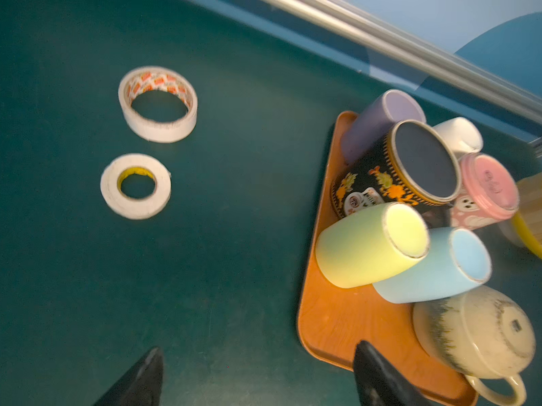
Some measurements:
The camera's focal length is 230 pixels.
From where the picture was taken, the spot at column 350, row 169 is about 0.33 m away.
Of the spot at column 194, row 25 and the spot at column 319, row 235, the more remote from the camera is the spot at column 194, row 25.
The spot at column 332, row 30 sits 0.43 m from the camera.
